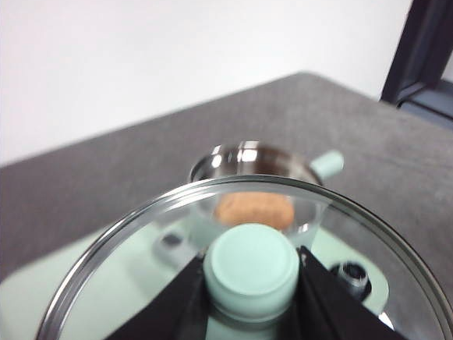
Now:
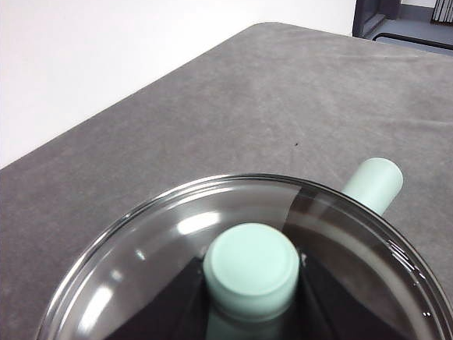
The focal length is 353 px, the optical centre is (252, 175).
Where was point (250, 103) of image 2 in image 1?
[282, 122]
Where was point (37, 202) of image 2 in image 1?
[145, 147]
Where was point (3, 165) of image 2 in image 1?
[125, 123]
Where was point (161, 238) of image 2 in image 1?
[230, 153]
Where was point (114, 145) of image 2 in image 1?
[192, 127]
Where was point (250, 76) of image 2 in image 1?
[287, 106]
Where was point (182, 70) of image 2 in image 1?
[241, 92]
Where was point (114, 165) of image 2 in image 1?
[191, 138]
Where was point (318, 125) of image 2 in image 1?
[322, 145]
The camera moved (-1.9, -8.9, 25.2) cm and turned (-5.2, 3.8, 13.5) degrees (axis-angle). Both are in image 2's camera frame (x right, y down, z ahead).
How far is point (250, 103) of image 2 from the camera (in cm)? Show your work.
Same point in image 1: (282, 122)
Lens distortion: small
Corrected for the turn = (282, 122) rotated by (5.2, -3.8, -13.5) degrees = (242, 86)
Parallax in y = 86 - 103 = -17 px
Pixels from centre = 86 - 175 = -89 px
Depth = (focal length × move down - pixels from centre × move ahead) / parallax = (353 × (-8.9) - (-89) × 25.2) / (-17) = (-3141.7 - (-2242.8)) / (-17) = -898.9 / (-17) = 52.9 cm
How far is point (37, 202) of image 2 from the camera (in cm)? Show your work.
Same point in image 1: (145, 147)
Lens distortion: small
Corrected for the turn = (145, 147) rotated by (5.2, -3.8, -13.5) degrees = (111, 143)
Parallax in x = 111 - 37 = 74 px
Pixels from centre = 111 - 252 = -141 px
Depth = (focal length × move right - pixels from centre × move ahead) / parallax = (353 × (-1.9) - (-141) × 25.2) / 74 = (-670.7 - (-3553.2)) / 74 = 2882.5 / 74 = 39.0 cm
